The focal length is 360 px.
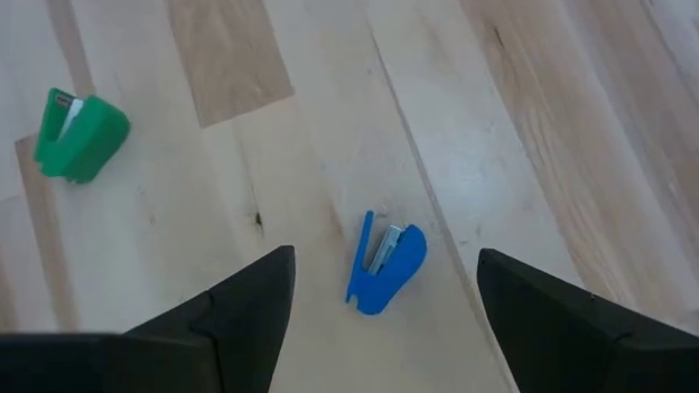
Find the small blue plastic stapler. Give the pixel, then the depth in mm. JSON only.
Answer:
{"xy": [382, 263], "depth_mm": 142}

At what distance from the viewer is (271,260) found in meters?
0.09

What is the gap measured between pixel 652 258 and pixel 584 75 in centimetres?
8.3

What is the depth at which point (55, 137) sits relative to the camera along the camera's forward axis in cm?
15.8

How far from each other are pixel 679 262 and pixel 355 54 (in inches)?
6.44

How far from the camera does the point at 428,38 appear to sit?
0.17 metres

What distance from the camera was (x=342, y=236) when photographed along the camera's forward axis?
0.518 ft

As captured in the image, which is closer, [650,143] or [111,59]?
[650,143]

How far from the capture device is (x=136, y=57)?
17.6 cm

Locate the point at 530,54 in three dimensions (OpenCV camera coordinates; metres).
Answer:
(0.082, -0.064, 0.163)

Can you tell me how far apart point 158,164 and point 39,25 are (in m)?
0.10

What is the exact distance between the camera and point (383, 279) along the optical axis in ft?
0.45

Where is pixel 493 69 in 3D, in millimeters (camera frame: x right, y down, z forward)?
(65, -57, 163)

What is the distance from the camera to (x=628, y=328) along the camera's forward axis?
0.197 ft

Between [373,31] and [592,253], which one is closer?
[592,253]

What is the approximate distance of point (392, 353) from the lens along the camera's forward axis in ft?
0.49

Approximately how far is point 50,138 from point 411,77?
159 millimetres

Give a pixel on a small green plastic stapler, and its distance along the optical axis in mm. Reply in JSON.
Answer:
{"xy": [80, 134], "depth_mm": 156}
